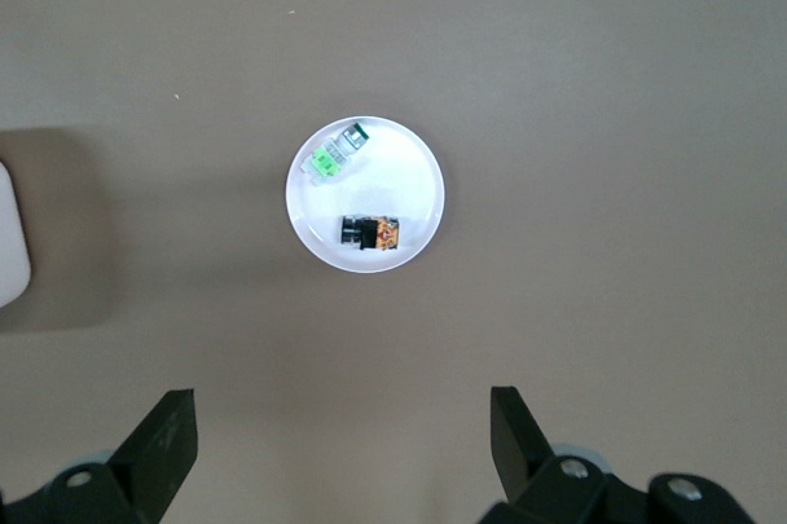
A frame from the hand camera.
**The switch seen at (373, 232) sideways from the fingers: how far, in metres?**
Right 0.012 metres

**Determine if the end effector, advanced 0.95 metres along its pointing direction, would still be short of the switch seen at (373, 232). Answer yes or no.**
No

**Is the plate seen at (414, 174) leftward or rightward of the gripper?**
Right

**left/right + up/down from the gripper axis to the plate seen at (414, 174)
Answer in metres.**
Right 0.061 metres, then up 0.058 metres

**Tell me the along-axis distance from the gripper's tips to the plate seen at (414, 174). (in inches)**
About 17.2 inches

